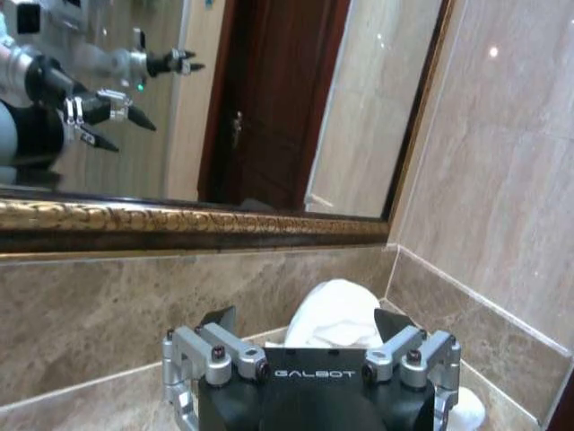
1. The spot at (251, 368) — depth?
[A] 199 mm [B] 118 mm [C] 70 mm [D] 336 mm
B
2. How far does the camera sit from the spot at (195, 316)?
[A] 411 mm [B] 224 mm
A
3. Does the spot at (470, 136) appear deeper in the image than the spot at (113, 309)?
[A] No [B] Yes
B
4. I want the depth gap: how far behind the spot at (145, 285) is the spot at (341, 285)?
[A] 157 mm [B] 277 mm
A
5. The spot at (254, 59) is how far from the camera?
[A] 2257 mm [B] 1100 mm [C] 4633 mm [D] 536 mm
B
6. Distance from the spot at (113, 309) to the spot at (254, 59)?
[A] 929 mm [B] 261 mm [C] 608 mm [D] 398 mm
A
